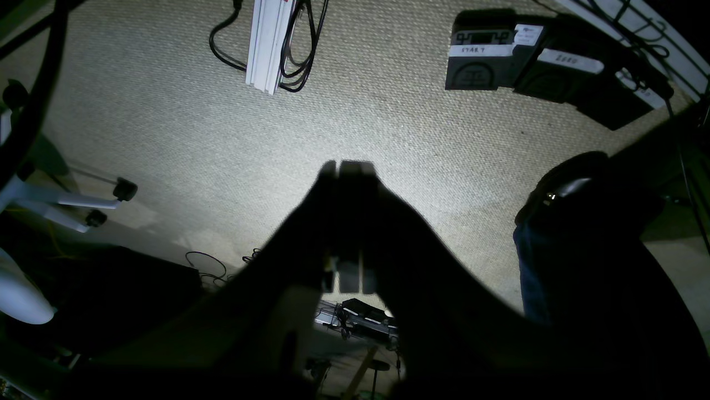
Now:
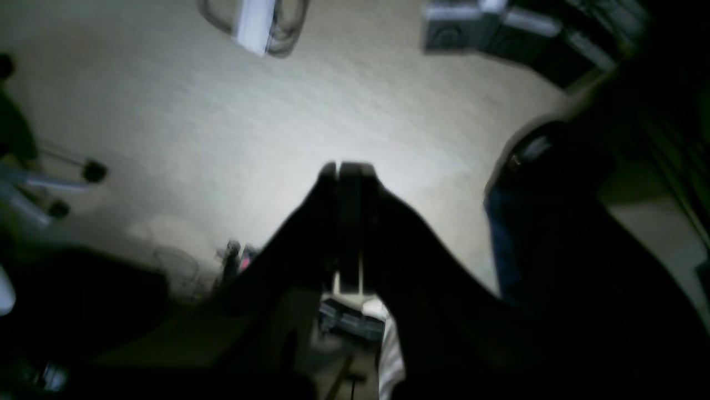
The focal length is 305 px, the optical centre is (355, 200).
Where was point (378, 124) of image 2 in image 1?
[399, 154]
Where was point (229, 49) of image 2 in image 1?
[242, 85]
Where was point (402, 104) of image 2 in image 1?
[424, 136]
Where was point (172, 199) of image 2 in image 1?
[198, 213]
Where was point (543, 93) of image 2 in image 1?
[585, 130]
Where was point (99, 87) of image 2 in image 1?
[120, 116]
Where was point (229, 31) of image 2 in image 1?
[242, 66]
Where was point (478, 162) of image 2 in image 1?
[508, 192]
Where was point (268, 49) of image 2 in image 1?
[279, 82]
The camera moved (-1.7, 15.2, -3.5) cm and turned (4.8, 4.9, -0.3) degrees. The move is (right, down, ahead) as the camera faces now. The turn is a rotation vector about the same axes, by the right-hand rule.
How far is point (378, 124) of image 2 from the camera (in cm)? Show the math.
Match in image 1: (399, 154)
Lens distortion: small
Corrected for the turn = (399, 154) rotated by (-4.8, -4.9, 0.3) degrees = (373, 180)
Shift in y = 180 - 124 = 56 px
Pixels from centre = 180 - 200 = -20 px
Depth = (focal length · move down - pixels from centre · move ahead) / shift = (305 · 15.2 - (-20) · (-3.5)) / 56 = (4636 - 70) / 56 = 4566 / 56 = 81.5 cm
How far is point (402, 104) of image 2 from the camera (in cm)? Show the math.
Match in image 1: (424, 136)
Lens distortion: small
Corrected for the turn = (424, 136) rotated by (-4.8, -4.9, 0.3) degrees = (397, 163)
Shift in y = 163 - 104 = 59 px
Pixels from centre = 163 - 200 = -37 px
Depth = (focal length · move down - pixels from centre · move ahead) / shift = (305 · 15.2 - (-37) · (-3.5)) / 59 = (4636 - 129.5) / 59 = 4506.5 / 59 = 76.4 cm
